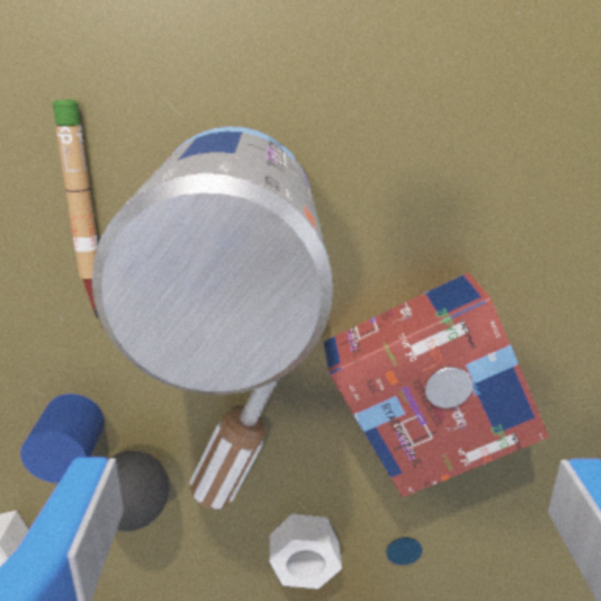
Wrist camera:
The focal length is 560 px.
Input: Give the fingertip-relative position of the nut, gripper frame. (in centimetres) Roughly is fine.
Output: left 0 cm; down 21 cm; forward 16 cm
Input: Lateral offset direction of the ball relative to the TCP: left or right?
Output: left
Input: Figure out the three-component gripper-frame offset to the pen. (in centimetres) Roughly is fine.
Output: left 11 cm; up 3 cm; forward 16 cm
